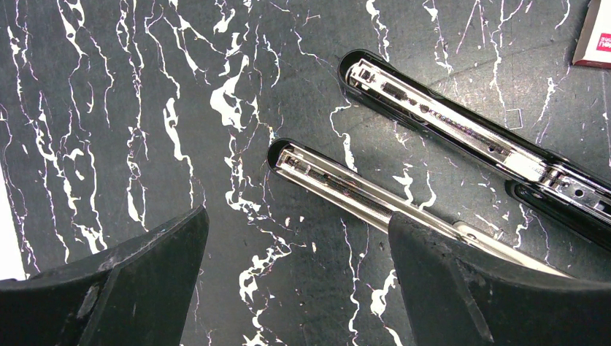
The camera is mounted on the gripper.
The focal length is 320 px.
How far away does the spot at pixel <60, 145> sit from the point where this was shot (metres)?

0.293 m

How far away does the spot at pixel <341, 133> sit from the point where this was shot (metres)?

0.234 m

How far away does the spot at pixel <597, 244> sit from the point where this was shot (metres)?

0.198 m

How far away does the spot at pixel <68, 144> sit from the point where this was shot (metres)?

0.291 m

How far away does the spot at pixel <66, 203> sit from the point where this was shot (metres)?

0.297 m

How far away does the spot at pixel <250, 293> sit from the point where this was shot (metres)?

0.262 m

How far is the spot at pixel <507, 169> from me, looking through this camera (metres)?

0.190 m

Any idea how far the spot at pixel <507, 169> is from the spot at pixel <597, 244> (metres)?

0.078 m

